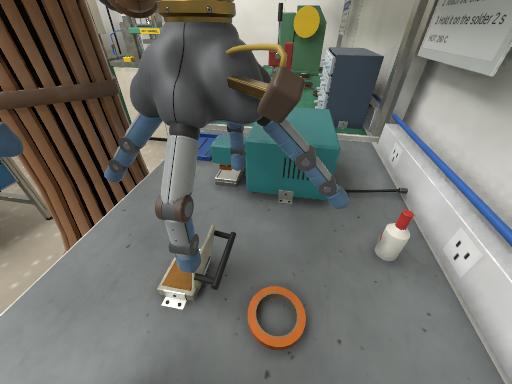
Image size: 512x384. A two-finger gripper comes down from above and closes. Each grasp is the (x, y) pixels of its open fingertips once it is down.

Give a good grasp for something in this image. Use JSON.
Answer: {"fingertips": [[286, 319], [312, 325]]}

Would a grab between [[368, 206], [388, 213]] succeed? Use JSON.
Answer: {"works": false, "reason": "misses"}

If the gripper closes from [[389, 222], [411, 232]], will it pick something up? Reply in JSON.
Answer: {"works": true}

